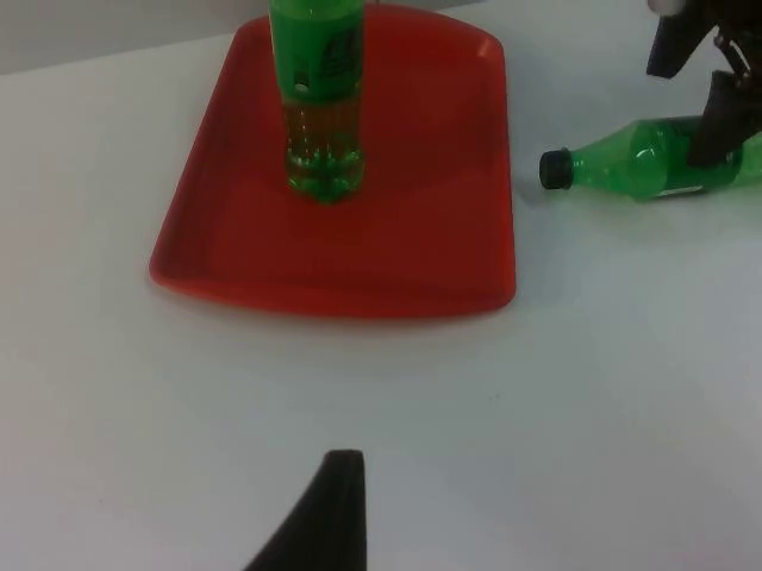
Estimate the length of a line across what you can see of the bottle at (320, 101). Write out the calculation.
Real span ≈ 5.3 cm
Opposite edges: (282, 101), (360, 101)
Span in pixels = 360 - 282 = 78 px
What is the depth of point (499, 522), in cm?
40.8
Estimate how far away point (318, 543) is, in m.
0.087
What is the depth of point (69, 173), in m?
0.584
